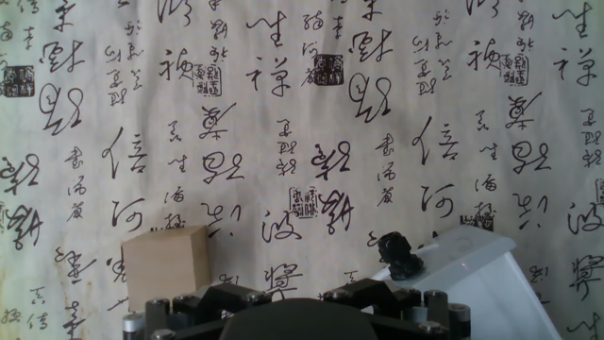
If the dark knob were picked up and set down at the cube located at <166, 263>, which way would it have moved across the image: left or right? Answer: left
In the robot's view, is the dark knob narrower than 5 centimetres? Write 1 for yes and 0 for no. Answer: 1
